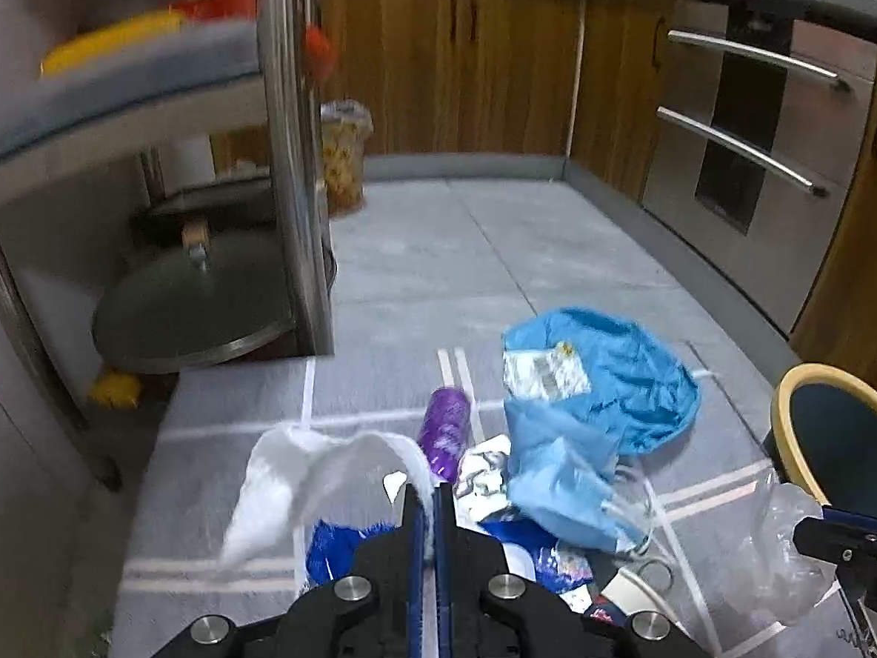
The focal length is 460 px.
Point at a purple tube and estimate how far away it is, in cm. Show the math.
Location: (444, 433)
Opposite edges: (421, 426), (466, 439)
Apparent size = sqrt((466 - 421)^2 + (439 - 426)^2) = 47 px
True size: about 3.2 cm
Depth = focal length * true size / apparent size = 460 * 3.2 / 47 = 31.3 cm
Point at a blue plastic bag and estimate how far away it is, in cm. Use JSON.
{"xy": [641, 399], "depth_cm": 34.0}
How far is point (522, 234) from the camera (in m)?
1.135
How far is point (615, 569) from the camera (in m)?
0.249
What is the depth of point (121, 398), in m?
0.377
